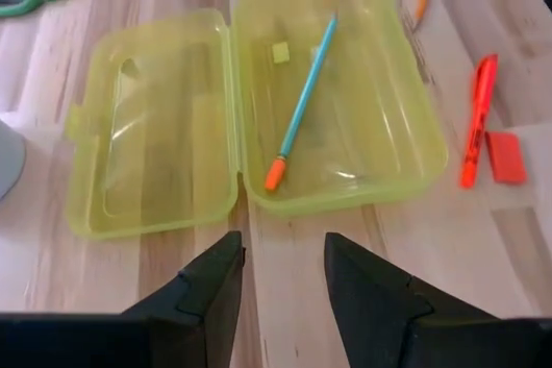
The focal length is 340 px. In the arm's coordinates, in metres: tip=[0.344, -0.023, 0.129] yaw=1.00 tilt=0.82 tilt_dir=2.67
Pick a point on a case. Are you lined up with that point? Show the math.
Case: at (256, 104)
Going straight down, the gripper lands at: (294, 308)
Offset right in the image: about -0.026 m
Offset up in the image: about 0.179 m
Image right, in the arm's axes = (cos(yaw), sin(yaw)) = (cos(1.00), sin(1.00)) = (0.540, 0.841)
Image up, in the arm's axes = (-sin(yaw), cos(yaw)) = (-0.841, 0.540)
Move = offset right * image right + offset up * image up = -0.026 * (0.540, 0.841) + 0.179 * (-0.841, 0.540) = (-0.165, 0.075) m
New position = tip + move = (0.344, -0.023) + (-0.165, 0.075) = (0.179, 0.052) m
Length of the move = sqrt((-0.165)^2 + 0.075^2) = 0.181 m
Lined up (within 0.02 m)? 0.181 >= 0.02, so no
